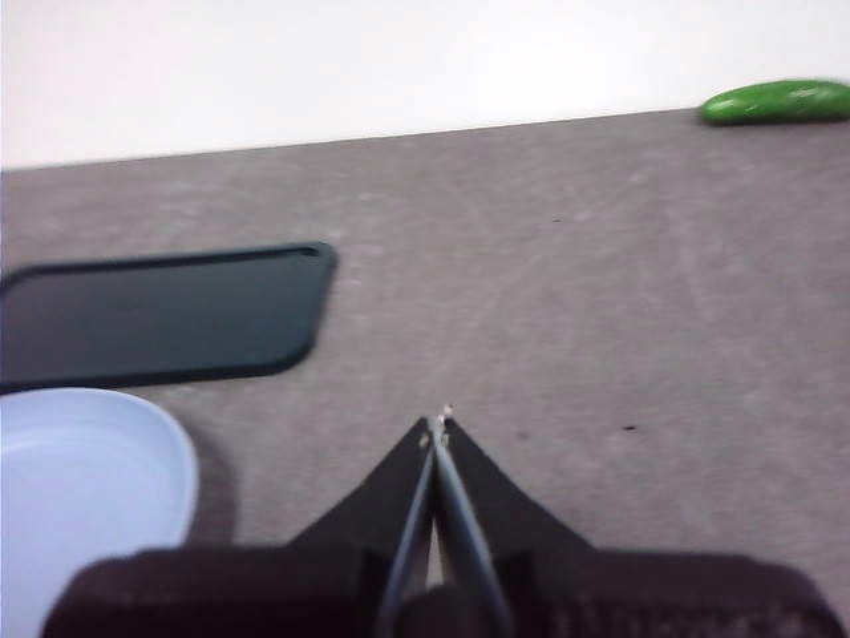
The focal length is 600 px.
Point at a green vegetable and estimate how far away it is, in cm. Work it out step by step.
Location: (777, 101)
Edge pixels: (772, 81), (774, 124)
Span in the image = sqrt((774 - 772)^2 + (124 - 81)^2) = 43 px
Physical span ≈ 4.4 cm
Distance from the camera = focal length * physical span / span in the image = 600 * 4.4 / 43 = 61.4 cm
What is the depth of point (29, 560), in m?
0.26
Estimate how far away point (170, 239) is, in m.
0.53
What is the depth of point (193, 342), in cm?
38.1
